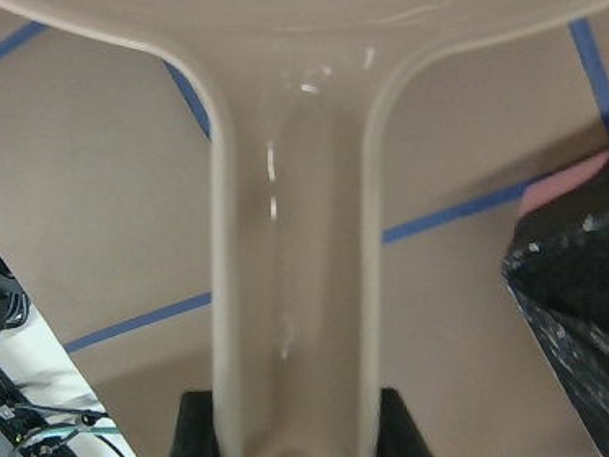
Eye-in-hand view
Which is at a greater distance from the camera, pixel (79,439) or pixel (222,90)? Reply in plain English. -> From the camera's viewpoint, the farther of pixel (79,439) and pixel (222,90) is pixel (79,439).
Judging from the image, how far is pixel (106,261) from pixel (222,90)? Reply in plain English. -> distance from pixel (106,261) to pixel (222,90) is roughly 49 centimeters
Camera-to-pixel (41,410) range? Reply in plain English. -> The camera is separated from pixel (41,410) by 76 centimeters.
How far away does pixel (260,180) sit from the point where this was shot? Reply in plain English. -> The distance between the lens and pixel (260,180) is 15 centimeters.
What distance is pixel (297,261) from the camera at? Reply in plain English. -> From the viewpoint of this photo, pixel (297,261) is 15 centimeters away.
What's the camera's distance to pixel (257,366)? Reply in plain English. -> The distance from the camera to pixel (257,366) is 15 centimeters.
How far away does pixel (106,261) sit from the point where this was shot? Reply in plain English. -> Pixel (106,261) is at a depth of 61 centimeters.
